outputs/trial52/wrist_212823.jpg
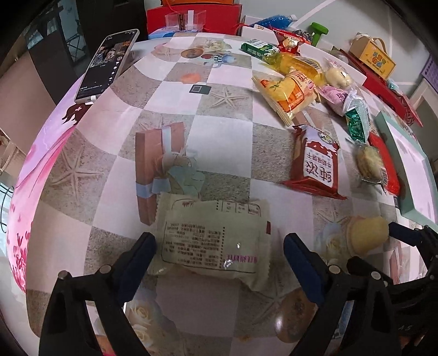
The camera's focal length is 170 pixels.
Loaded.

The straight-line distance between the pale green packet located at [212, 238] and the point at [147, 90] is 19.2 centimetres.
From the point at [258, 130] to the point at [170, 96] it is 11.4 centimetres.
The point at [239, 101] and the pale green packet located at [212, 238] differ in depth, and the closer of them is the pale green packet located at [212, 238].
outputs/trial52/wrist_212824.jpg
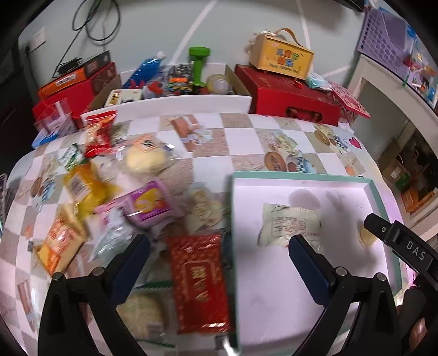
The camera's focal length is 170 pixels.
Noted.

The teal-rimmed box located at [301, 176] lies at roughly 23.0 centimetres from the camera.
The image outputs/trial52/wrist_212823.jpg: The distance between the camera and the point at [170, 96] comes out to 17.8 centimetres.
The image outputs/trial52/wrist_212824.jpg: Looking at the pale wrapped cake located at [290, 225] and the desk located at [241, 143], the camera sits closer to the pale wrapped cake.
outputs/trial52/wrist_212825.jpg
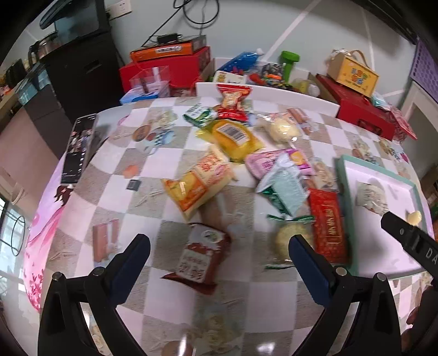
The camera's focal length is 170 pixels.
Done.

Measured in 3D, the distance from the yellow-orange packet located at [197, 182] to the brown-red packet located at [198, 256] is 9.0 centimetres.
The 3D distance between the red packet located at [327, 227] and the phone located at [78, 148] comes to 47.6 centimetres.
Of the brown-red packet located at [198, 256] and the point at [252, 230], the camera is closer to the brown-red packet located at [198, 256].
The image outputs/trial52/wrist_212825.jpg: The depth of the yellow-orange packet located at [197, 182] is 21.0 centimetres.
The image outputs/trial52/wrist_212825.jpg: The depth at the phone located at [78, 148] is 25.8 centimetres.
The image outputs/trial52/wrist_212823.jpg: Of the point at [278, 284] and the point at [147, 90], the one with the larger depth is the point at [147, 90].
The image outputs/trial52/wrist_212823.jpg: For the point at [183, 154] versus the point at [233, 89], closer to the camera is the point at [183, 154].
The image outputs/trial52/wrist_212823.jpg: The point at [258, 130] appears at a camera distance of 16.5 centimetres.
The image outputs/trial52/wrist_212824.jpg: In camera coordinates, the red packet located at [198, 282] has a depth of 15.7 centimetres.
